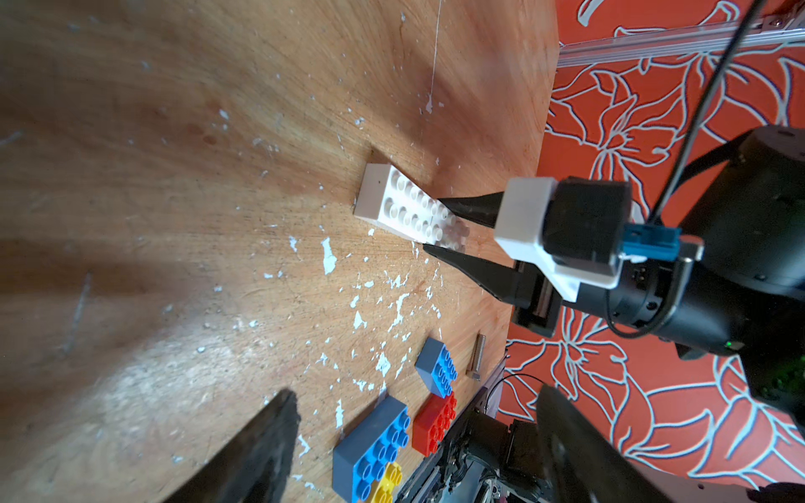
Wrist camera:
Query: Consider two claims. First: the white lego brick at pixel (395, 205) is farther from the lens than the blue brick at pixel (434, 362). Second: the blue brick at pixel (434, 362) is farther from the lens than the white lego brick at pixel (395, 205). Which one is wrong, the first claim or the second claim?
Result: the first claim
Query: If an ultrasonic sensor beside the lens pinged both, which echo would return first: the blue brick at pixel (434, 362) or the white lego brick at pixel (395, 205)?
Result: the white lego brick
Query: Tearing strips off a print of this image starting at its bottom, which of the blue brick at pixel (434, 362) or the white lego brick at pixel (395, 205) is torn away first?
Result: the blue brick
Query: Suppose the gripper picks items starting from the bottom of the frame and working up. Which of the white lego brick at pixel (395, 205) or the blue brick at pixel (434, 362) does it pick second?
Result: the white lego brick
